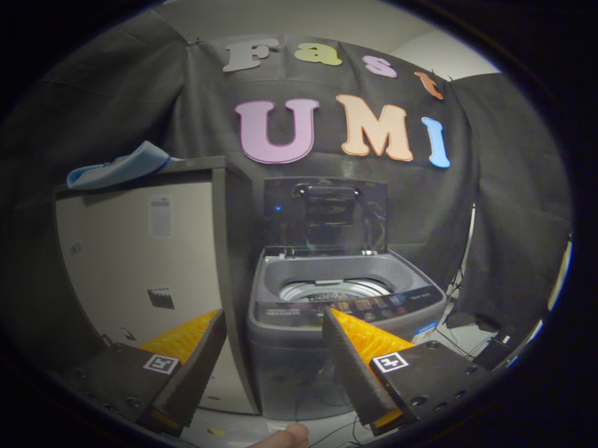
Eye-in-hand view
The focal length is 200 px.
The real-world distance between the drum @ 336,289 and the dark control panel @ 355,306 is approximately 25.3cm.
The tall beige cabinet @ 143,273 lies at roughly 21.9cm from the camera.
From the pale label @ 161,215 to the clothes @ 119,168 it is 9.9cm.
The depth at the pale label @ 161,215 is 21.6cm.
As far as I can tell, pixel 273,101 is 66.5cm from the camera.
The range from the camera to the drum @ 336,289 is 56.1cm.
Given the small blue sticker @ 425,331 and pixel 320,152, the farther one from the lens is pixel 320,152.
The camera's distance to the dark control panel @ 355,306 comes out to 31.6cm.
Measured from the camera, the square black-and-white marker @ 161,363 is 5.0cm away.
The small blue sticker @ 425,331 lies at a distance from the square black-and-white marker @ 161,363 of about 42.6cm.
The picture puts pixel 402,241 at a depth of 80.1cm.
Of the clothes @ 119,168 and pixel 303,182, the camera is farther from pixel 303,182.
